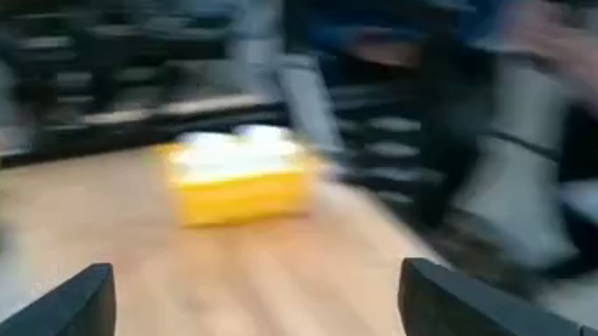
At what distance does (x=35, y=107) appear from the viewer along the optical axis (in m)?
0.733

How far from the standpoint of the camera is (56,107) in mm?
744

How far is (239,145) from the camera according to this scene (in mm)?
636

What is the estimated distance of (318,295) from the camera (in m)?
0.505

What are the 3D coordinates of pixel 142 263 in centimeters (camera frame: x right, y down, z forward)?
(-15.5, 9.5, 54.0)

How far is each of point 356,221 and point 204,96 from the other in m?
0.341

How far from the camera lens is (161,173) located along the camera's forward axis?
2.439ft

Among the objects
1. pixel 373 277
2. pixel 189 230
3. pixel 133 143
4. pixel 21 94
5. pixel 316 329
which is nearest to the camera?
pixel 316 329

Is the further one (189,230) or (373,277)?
(189,230)

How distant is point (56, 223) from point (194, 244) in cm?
17.0

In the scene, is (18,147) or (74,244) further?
(18,147)

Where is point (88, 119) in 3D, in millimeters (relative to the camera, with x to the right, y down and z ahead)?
(-300, -70, 770)

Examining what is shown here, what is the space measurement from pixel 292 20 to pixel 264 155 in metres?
0.283

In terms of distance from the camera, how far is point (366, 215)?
0.643 meters

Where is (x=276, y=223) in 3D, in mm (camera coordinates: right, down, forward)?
(-27, 61, 621)

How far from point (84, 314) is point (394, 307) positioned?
0.438 m

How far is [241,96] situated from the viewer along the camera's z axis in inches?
34.24

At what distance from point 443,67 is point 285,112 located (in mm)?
264

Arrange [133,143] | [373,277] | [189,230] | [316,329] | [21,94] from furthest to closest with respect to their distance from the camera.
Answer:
[133,143] > [21,94] > [189,230] > [373,277] > [316,329]

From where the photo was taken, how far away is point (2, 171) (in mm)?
741

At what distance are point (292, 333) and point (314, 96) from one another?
1.442 feet

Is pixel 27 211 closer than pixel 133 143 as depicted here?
Yes

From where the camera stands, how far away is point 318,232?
60.7 cm
